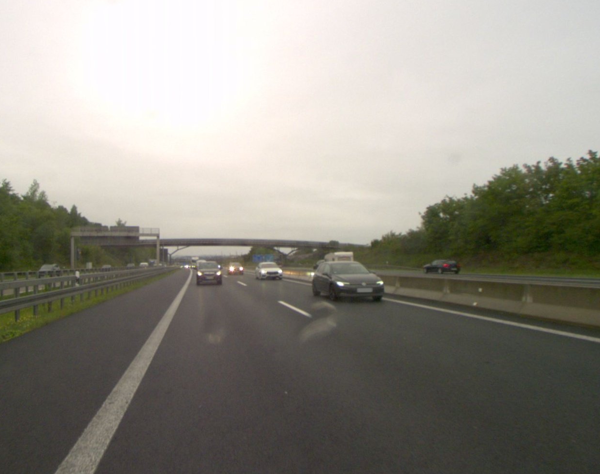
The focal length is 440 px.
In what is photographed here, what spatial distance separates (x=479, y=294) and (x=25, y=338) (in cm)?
1224

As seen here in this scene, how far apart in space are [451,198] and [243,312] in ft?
188

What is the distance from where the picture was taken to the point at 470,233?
5889 cm

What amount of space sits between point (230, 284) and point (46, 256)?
53.8m

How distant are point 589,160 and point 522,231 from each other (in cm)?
829

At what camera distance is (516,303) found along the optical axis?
12.4 metres

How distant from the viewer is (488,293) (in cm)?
1349

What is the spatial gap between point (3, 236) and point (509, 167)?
59597mm

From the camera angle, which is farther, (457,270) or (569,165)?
(569,165)

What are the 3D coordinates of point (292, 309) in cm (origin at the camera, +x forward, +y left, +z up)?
(1476, 44, -242)

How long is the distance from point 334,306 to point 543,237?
127 feet

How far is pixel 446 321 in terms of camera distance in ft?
39.1

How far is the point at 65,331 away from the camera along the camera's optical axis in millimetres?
9899

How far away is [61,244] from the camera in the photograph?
6784 cm

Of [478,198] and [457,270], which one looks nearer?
[457,270]

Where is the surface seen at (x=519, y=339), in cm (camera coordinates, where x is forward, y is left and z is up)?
(965, -404, -203)

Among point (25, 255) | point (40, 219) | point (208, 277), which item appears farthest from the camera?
point (40, 219)

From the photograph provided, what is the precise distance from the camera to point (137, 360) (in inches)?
276

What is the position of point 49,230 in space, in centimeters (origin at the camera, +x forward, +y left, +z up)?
(6596, 4183, 117)

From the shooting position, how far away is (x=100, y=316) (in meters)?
12.8

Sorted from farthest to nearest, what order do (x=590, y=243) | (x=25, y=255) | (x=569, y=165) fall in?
(x=25, y=255)
(x=569, y=165)
(x=590, y=243)

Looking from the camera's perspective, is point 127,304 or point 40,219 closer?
point 127,304

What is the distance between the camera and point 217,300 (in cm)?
1802
